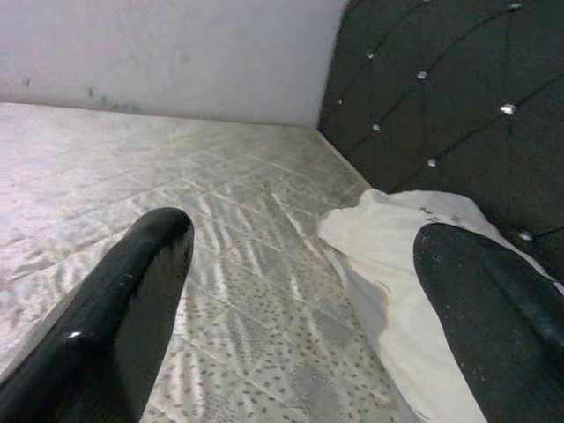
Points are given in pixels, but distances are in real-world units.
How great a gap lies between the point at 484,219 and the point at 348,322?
1.059 feet

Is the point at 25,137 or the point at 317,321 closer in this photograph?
the point at 317,321

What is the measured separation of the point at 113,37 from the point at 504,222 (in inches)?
48.80

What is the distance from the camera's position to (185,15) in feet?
3.882

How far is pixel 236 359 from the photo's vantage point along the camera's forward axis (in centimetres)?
52.9

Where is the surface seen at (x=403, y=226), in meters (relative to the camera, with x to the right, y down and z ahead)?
(0.206, 0.027, 0.623)

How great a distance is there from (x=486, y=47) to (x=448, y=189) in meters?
0.305

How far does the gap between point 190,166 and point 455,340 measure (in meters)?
1.001

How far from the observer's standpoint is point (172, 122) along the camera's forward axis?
4.191 feet

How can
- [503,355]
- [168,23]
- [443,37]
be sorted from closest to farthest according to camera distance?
[503,355] → [443,37] → [168,23]

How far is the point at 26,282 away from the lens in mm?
580

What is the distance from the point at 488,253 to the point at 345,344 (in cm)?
56.1

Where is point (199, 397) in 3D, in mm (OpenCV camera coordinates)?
(-112, 246, 472)

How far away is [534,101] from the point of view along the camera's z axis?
0.642 meters

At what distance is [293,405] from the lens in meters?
0.487

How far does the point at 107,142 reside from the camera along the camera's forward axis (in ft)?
3.451

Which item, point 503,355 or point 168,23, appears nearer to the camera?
point 503,355

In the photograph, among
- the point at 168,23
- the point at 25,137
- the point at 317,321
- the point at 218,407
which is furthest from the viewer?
the point at 168,23

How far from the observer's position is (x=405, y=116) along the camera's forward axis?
96.2cm

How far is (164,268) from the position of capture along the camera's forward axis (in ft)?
0.269

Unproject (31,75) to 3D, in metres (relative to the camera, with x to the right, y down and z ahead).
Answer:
(-0.822, -0.439, 1.163)

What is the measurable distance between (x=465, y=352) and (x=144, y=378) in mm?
70

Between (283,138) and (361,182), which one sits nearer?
(361,182)
